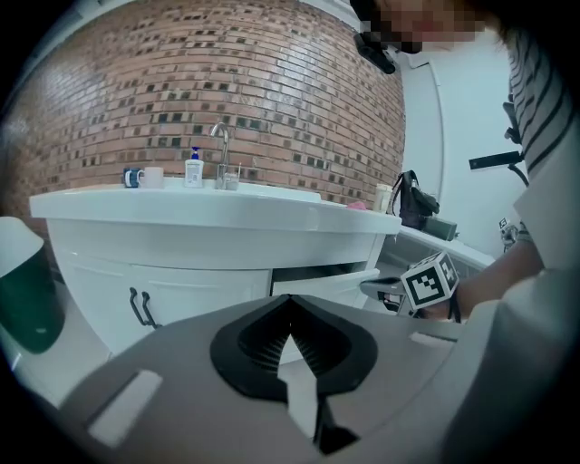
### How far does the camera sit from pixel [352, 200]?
Roughly 89.6 centimetres.

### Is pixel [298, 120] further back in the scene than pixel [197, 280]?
Yes.

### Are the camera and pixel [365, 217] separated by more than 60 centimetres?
No.

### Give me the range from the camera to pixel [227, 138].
Roughly 46.4 centimetres.

